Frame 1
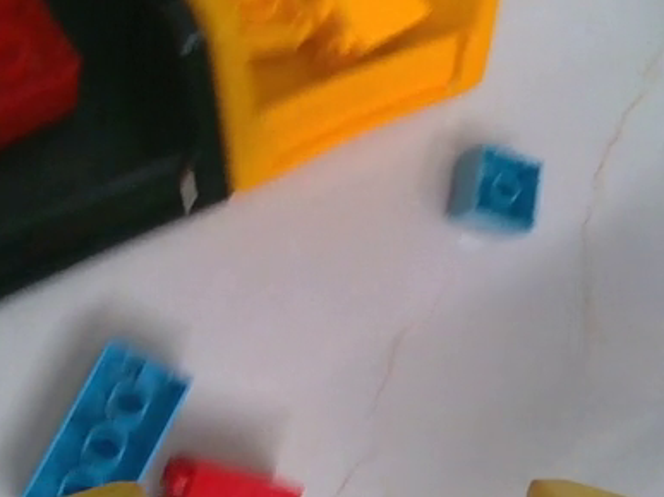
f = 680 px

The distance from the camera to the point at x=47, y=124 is 24 cm.
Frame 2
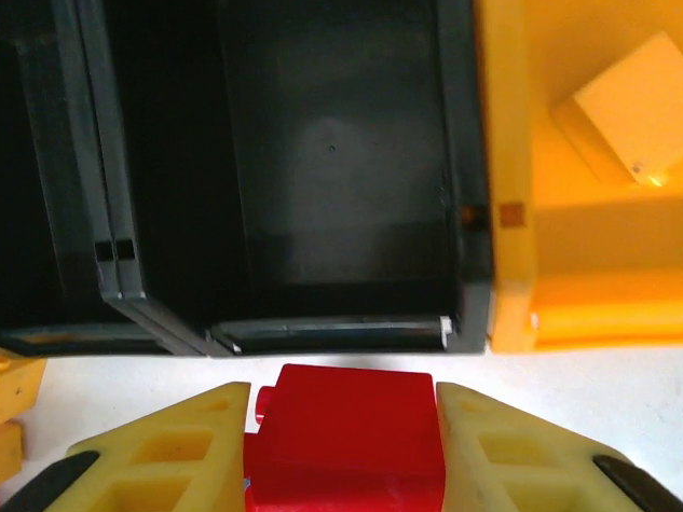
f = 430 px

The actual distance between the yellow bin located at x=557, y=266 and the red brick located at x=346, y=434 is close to 14 cm.
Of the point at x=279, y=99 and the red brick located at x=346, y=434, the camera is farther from the point at x=279, y=99.
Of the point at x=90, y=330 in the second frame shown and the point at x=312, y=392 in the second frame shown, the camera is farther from the point at x=90, y=330 in the second frame shown.
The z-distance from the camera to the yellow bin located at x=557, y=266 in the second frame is 18 cm.
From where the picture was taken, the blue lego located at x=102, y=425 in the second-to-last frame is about 22 cm away.
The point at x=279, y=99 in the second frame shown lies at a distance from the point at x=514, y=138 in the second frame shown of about 12 cm.
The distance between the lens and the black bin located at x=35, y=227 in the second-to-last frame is 20 cm.
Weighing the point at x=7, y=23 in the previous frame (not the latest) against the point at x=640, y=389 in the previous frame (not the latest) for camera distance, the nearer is the point at x=7, y=23 in the previous frame (not the latest).
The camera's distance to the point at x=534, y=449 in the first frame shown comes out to 30 cm.
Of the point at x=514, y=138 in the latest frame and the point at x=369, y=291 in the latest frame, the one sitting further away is the point at x=369, y=291 in the latest frame.
